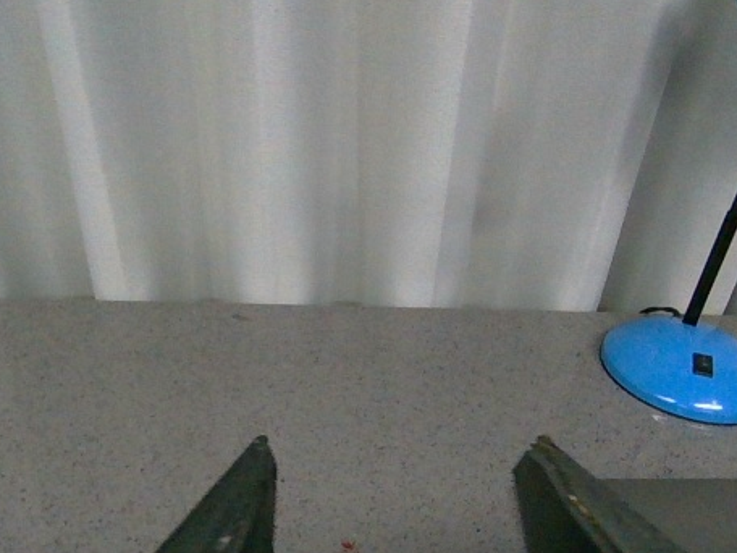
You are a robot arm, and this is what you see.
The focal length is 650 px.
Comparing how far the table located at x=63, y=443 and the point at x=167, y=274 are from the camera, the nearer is the table located at x=63, y=443.
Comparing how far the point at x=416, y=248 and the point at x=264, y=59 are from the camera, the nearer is the point at x=264, y=59.
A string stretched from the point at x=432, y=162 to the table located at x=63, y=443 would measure 0.366 m.
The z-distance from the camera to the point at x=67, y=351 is 0.541 m.
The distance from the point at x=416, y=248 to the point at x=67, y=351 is 0.323 m.
